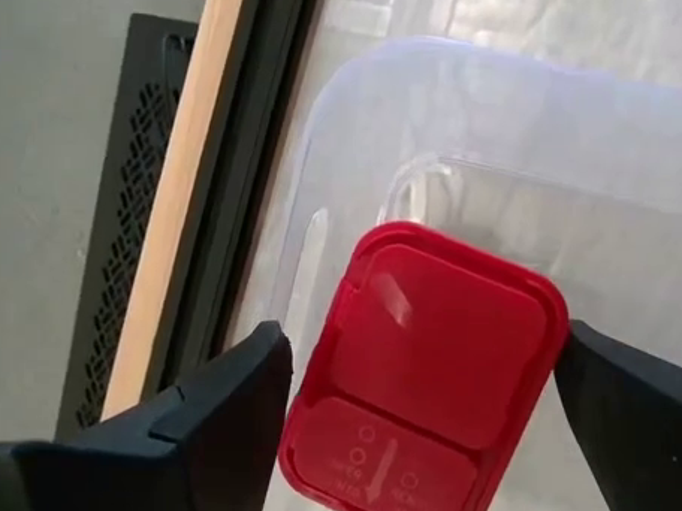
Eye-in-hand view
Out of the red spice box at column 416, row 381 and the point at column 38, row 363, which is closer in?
The red spice box at column 416, row 381, I think.
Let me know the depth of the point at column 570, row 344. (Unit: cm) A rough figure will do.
Approximately 9 cm.
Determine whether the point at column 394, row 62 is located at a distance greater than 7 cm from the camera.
Yes.
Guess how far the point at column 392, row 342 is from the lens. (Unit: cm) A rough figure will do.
Close to 9 cm.
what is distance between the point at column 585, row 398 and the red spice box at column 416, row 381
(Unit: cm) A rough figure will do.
Roughly 3 cm.
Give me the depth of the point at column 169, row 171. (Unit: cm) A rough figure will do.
Somewhere near 18 cm.
